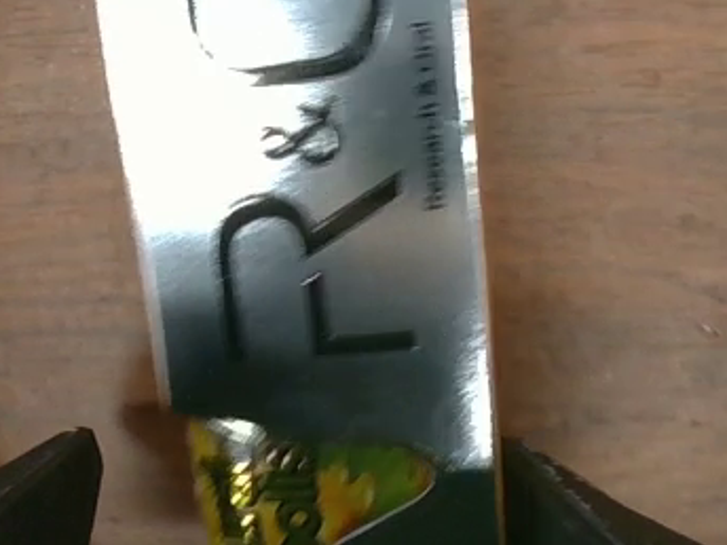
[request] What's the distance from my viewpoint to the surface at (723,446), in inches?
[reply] 6.0 in
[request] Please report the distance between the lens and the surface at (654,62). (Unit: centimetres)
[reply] 14.2 cm
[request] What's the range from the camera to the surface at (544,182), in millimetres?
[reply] 146 mm
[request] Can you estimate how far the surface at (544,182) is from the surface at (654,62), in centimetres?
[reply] 2.7 cm
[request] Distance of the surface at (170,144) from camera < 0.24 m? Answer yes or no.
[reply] yes
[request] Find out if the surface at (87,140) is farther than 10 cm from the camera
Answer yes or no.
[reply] yes
